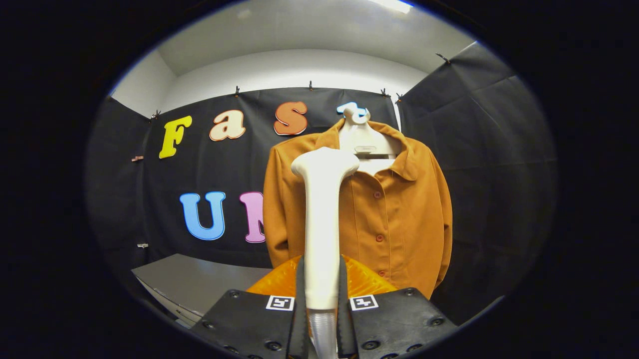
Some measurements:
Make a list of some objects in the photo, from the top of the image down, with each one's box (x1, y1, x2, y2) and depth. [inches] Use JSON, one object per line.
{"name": "orange letter S", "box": [274, 102, 308, 136], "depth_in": 35.3}
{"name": "white clothes hanger", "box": [338, 104, 402, 176], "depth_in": 13.3}
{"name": "orange button-up shirt", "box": [263, 119, 452, 299], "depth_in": 12.0}
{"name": "blue letter U", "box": [180, 191, 225, 240], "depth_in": 28.1}

